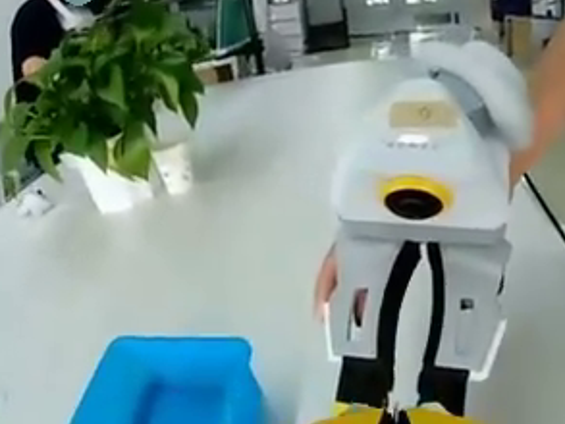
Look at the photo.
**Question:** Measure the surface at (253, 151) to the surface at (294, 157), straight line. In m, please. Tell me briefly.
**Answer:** The straight-line distance between the surface at (253, 151) and the surface at (294, 157) is 0.107 m.

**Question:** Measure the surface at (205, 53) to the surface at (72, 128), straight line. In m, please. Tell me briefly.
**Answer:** The straight-line distance between the surface at (205, 53) and the surface at (72, 128) is 0.236 m.

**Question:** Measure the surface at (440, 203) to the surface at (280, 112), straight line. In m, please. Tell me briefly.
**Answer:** The straight-line distance between the surface at (440, 203) and the surface at (280, 112) is 0.905 m.

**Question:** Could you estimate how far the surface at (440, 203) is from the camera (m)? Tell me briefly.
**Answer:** The surface at (440, 203) lies at roughly 0.148 m from the camera.

